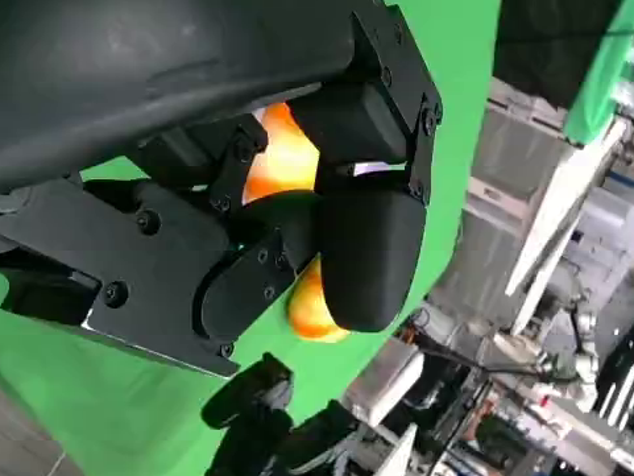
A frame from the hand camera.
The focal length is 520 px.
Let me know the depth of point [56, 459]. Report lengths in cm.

139.3

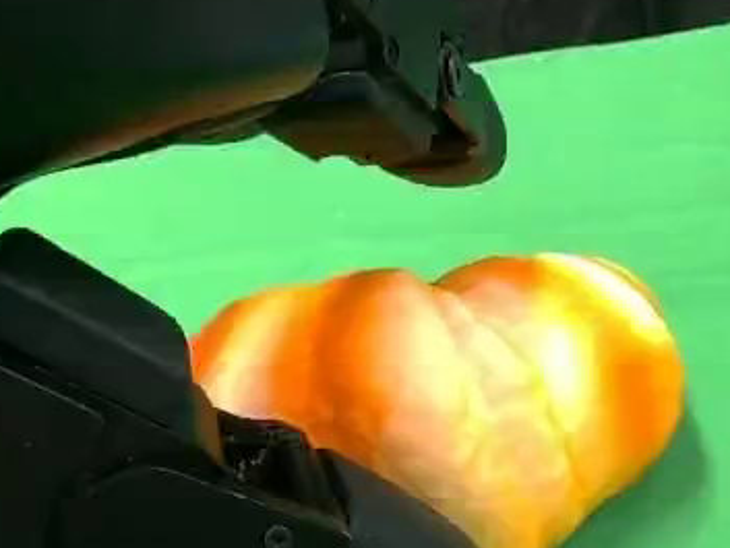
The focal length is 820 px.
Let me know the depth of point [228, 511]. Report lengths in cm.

8.4

